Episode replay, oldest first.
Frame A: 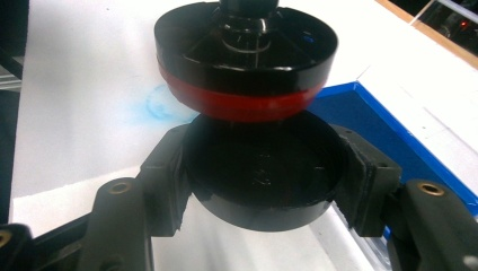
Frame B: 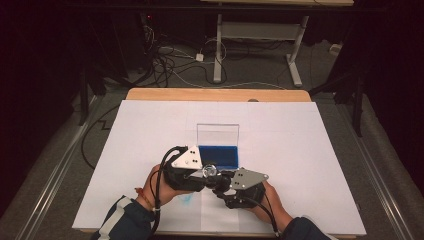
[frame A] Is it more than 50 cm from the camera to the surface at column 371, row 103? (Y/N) N
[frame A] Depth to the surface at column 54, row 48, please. 21.2 cm, roughly.
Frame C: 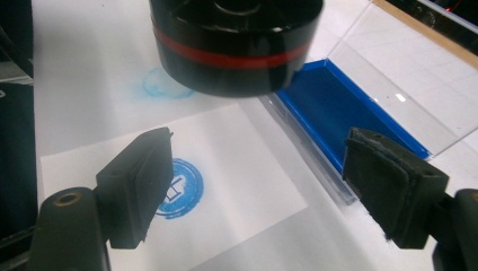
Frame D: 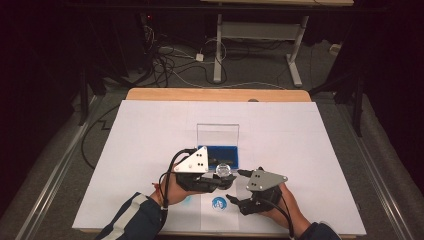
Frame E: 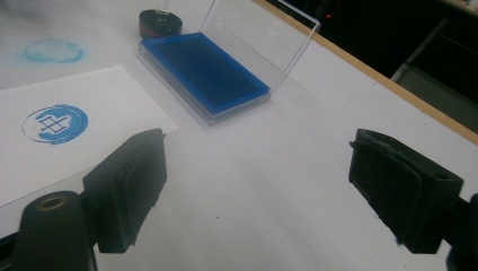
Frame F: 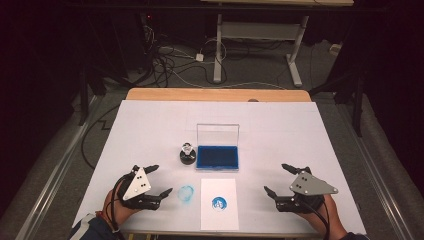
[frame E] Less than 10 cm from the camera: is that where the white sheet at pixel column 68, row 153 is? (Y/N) N
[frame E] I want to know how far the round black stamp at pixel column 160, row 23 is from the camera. That's 29.8 cm.
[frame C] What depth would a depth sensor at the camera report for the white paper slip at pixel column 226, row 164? Around 18.1 cm.
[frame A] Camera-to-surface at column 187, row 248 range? 13.1 cm or so.
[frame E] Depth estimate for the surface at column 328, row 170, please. Estimated at 23.4 cm.
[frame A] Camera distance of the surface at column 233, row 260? Close to 13.1 cm.
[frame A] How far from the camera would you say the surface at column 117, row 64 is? 21.3 cm, roughly.
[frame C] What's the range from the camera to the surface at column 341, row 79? Its depth is about 24.2 cm.
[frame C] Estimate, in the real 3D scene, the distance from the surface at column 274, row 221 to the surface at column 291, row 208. Roughly 1.6 cm in a straight line.
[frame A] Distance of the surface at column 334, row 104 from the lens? I'd say 20.4 cm.
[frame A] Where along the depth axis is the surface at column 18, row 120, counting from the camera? I'd estimate 16.2 cm.
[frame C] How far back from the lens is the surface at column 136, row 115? Around 19.7 cm.
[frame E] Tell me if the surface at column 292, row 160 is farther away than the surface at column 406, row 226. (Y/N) Y
